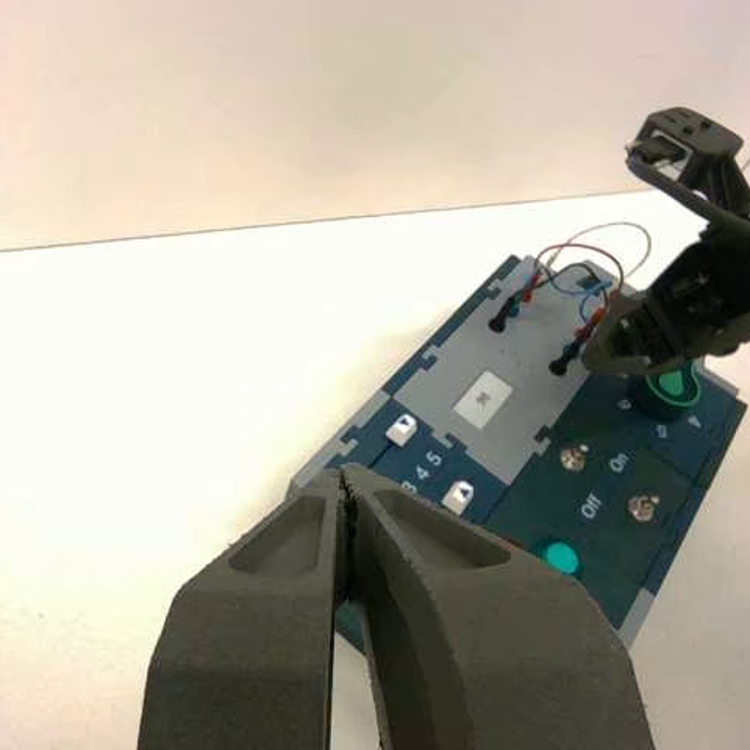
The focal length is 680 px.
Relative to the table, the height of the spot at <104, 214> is 3.5 cm.
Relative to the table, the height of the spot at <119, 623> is 0.0 cm.
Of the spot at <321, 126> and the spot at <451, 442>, the spot at <321, 126> is higher.
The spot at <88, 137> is 11.8 cm above the table.
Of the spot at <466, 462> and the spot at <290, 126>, the spot at <290, 126> is higher.
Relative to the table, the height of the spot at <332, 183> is 4.9 cm.
